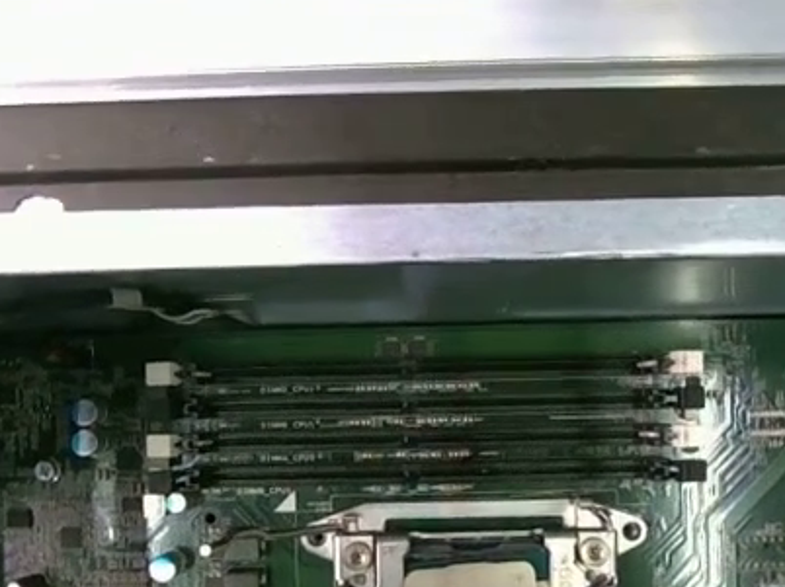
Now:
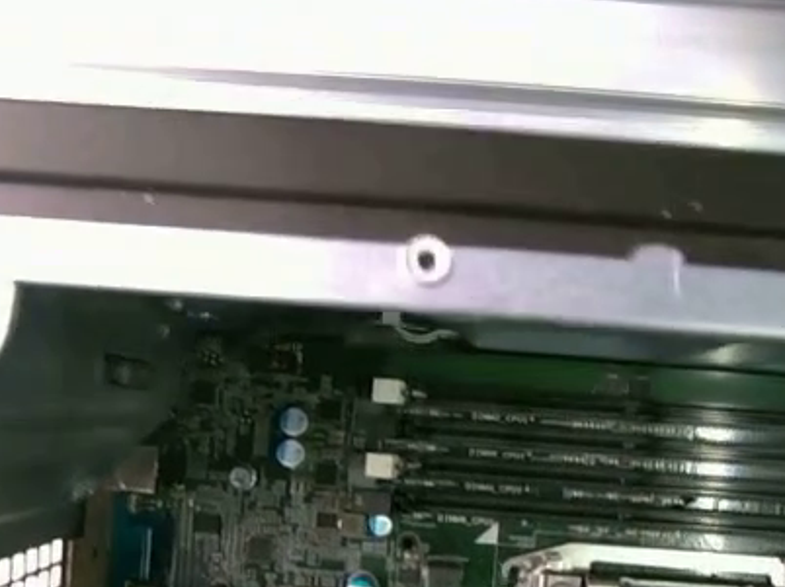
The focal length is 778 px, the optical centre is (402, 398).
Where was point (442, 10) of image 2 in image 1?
[216, 3]
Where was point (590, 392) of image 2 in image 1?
[370, 357]
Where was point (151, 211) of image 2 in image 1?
moved
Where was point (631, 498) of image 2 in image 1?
[420, 454]
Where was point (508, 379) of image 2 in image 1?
[290, 352]
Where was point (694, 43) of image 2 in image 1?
[463, 10]
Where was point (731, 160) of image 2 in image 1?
moved
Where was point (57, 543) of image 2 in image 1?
out of view
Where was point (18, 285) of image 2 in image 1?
out of view
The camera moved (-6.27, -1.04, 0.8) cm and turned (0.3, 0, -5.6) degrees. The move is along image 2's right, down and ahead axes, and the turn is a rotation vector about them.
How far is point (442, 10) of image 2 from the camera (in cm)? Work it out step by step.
Match in image 1: (216, 3)
Lens distortion: small
Without the rotation = (216, 3) rotated by (-0.3, 0, 5.6) degrees = (256, -8)
Disparity in x = 256 - 442 = -186 px
Pixels from centre = 256 - 402 = -146 px
Depth = (focal length * move right - pixels from centre * move ahead) / disparity = (778 * (-6.27) - (-146) * 0.8) / (-186) = (-4878.06 - (-116.8)) / (-186) = -4761.26 / (-186) = 25.6 cm
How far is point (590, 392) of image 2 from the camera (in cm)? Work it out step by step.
Match in image 1: (370, 357)
Lens distortion: small
Without the rotation = (370, 357) rotated by (-0.3, 0, 5.6) degrees = (374, 358)
Disparity in x = 374 - 590 = -216 px
Pixels from centre = 374 - 402 = -28 px
Depth = (focal length * move right - pixels from centre * move ahead) / disparity = (778 * (-6.27) - (-28) * 0.8) / (-216) = (-4878.06 - (-22.4)) / (-216) = -4855.66 / (-216) = 22.5 cm
